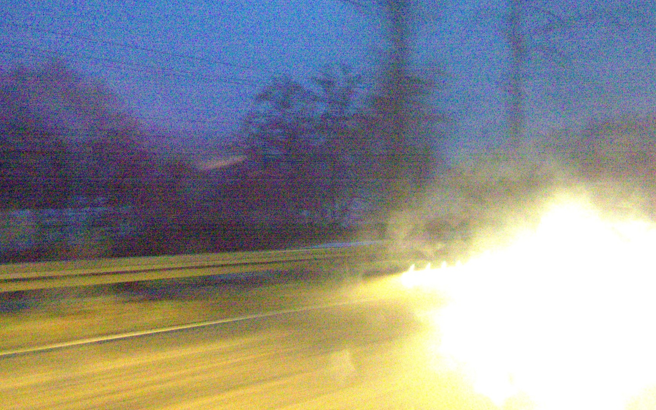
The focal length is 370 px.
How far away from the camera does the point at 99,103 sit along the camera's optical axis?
38103 mm

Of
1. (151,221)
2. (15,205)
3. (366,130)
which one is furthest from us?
(15,205)

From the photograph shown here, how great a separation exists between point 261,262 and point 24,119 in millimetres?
42515

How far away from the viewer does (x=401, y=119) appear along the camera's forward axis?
38.8 ft

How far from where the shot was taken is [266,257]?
5717 mm

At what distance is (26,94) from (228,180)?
2290 cm

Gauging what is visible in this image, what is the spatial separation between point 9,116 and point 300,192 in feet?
95.3

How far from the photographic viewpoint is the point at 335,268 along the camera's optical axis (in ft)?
28.5

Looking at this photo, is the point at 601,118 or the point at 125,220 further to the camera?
the point at 125,220

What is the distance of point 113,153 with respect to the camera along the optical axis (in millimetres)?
37883

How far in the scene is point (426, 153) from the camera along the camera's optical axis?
1074 centimetres

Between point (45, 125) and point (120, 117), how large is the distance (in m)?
7.20

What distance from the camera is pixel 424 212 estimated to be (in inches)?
787

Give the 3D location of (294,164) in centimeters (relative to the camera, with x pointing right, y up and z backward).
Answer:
(-361, 421, -3971)

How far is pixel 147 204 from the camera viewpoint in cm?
3056

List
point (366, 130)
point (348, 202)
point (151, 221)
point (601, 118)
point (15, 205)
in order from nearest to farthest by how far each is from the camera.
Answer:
point (366, 130), point (601, 118), point (151, 221), point (15, 205), point (348, 202)

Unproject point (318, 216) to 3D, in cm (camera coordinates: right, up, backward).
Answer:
(-107, -127, -4236)

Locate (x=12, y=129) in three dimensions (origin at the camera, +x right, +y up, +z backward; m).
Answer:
(-28.65, 6.63, -33.67)

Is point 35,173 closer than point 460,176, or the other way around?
point 35,173

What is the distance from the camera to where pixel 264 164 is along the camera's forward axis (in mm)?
38938

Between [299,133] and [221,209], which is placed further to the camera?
[299,133]

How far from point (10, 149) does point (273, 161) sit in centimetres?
2280

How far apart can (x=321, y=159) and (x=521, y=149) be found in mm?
24711
